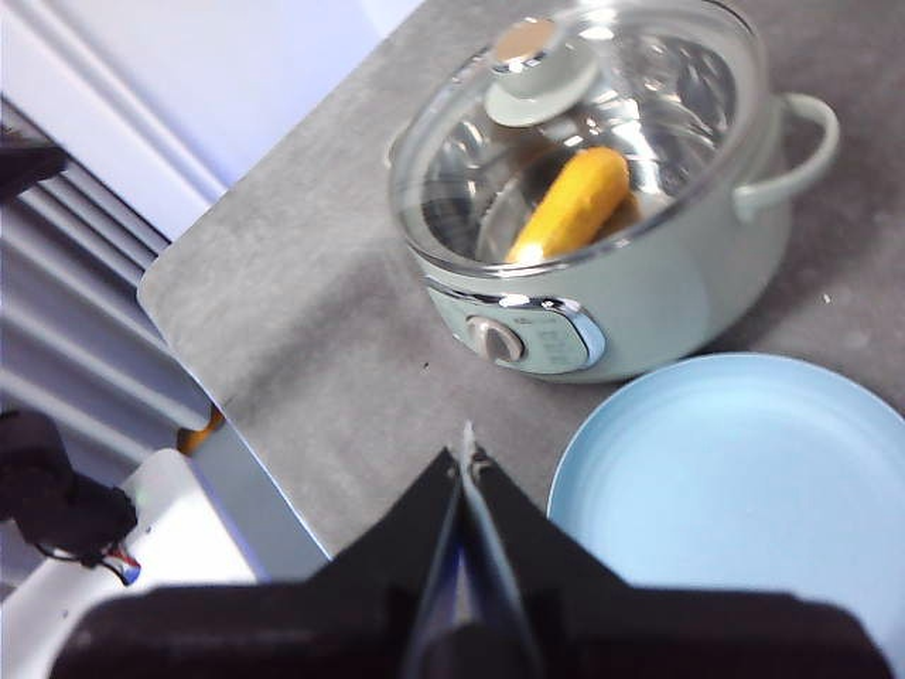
1. Am I, at my fingertips, closer than 0.1 meters to the plate at pixel (730, 470)? Write 1 for yes and 0 for no.
0
2. Am I, at my fingertips, closer than 0.28 meters to the lid at pixel (655, 84)? Write 1 for yes and 0 for no.
0
3. Am I, at my fingertips, closer than 0.8 meters to the corn at pixel (588, 190)? Write 1 for yes and 0 for no.
1
